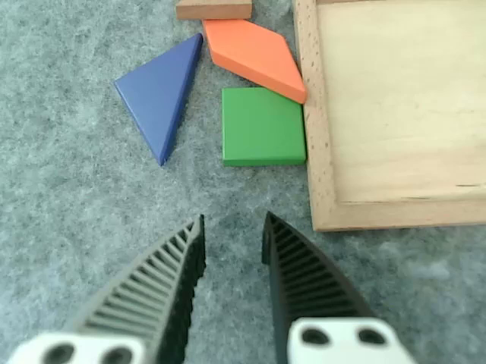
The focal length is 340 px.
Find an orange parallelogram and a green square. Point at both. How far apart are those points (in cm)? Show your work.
Orange parallelogram: pixel (254, 55), depth: about 14.9 cm
Green square: pixel (262, 126), depth: about 14.4 cm
Difference across the image: about 3.1 cm
Depth difference = 14.9 - 14.4 = 0.5 cm
Total distance = sqrt(difference across the image^2 + depth difference^2) = sqrt(3.1^2 + 0.5^2) = 3.1 cm
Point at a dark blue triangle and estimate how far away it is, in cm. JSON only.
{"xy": [160, 95], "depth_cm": 15.1}
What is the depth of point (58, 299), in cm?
14.1
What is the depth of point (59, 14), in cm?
17.0
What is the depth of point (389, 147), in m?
0.144
